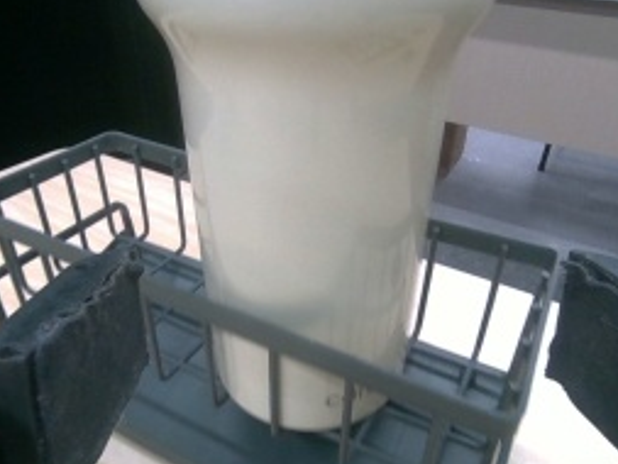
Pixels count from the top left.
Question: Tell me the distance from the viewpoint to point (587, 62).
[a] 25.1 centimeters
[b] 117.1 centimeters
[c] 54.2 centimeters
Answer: b

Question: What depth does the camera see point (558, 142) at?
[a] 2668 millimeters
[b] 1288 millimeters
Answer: b

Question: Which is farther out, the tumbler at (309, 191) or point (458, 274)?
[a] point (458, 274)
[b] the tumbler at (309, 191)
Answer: a

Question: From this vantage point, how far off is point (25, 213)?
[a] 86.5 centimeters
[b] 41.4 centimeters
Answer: b

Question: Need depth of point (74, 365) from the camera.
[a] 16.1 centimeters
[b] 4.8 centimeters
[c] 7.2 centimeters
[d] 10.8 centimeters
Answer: c

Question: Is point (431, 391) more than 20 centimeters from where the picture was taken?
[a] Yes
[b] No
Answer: b

